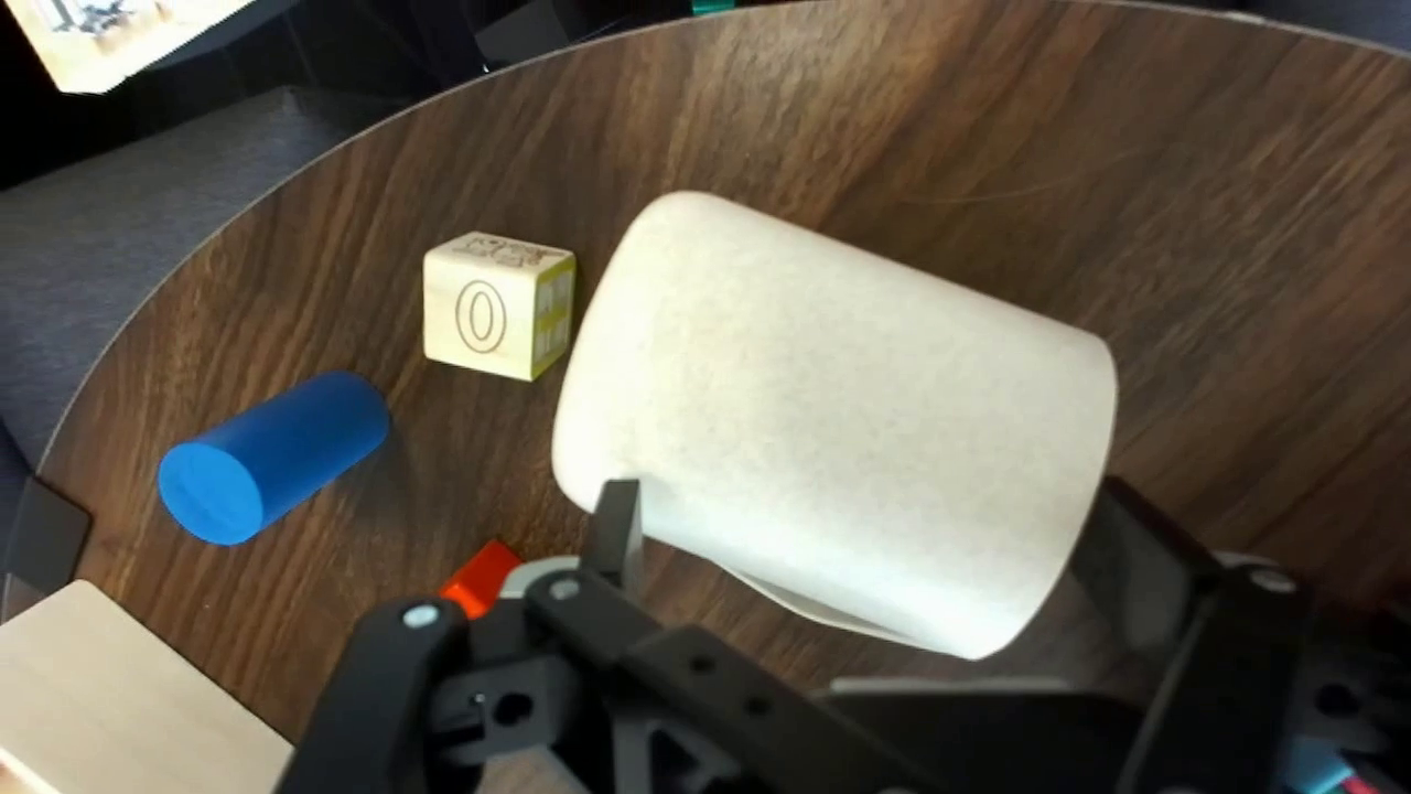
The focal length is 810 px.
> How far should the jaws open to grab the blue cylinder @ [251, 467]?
The blue cylinder @ [251, 467] is approximately 0.029 meters in width.
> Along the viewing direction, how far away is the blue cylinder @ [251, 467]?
The blue cylinder @ [251, 467] is at a depth of 0.206 meters.
